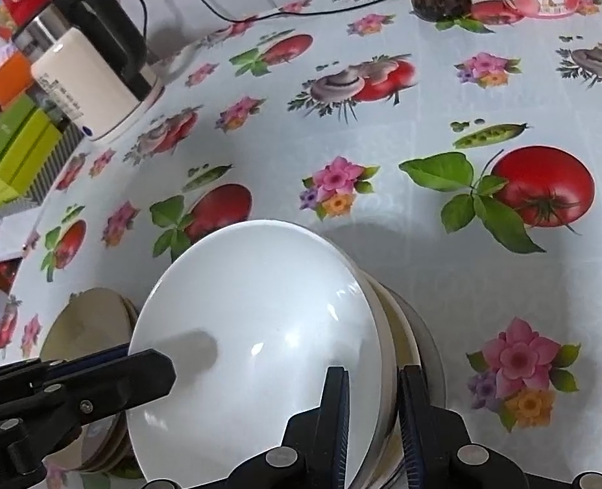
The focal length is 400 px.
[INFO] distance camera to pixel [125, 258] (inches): 14.2
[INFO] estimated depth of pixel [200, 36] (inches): 28.7
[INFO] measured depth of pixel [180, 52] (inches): 24.6
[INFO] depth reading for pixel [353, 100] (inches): 13.2
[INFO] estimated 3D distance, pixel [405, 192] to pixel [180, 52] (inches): 21.9
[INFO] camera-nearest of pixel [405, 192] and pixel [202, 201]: pixel [405, 192]
